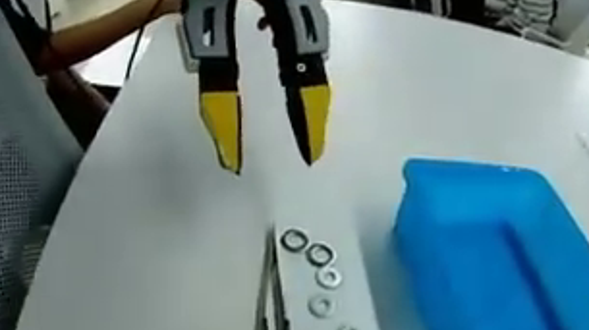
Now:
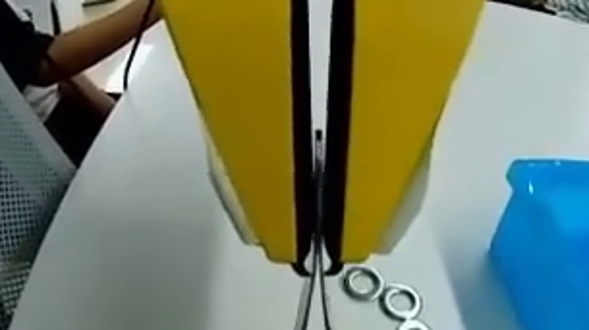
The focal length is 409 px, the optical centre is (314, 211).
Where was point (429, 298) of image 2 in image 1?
[343, 254]
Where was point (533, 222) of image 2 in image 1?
[424, 209]
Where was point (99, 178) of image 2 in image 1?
[102, 163]
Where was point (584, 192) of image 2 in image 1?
[472, 186]
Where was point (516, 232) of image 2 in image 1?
[408, 211]
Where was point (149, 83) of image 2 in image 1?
[140, 85]
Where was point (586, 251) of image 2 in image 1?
[477, 233]
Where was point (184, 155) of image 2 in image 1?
[169, 145]
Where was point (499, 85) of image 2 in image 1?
[433, 99]
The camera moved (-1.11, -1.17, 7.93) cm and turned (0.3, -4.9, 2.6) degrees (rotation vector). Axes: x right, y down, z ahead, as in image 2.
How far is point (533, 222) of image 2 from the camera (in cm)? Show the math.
Same point in image 1: (424, 209)
Lens distortion: too large to triangulate
Depth ≈ 15.8 cm
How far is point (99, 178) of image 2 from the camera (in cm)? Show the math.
Same point in image 1: (102, 163)
Lens distortion: too large to triangulate
Depth ≈ 23.2 cm
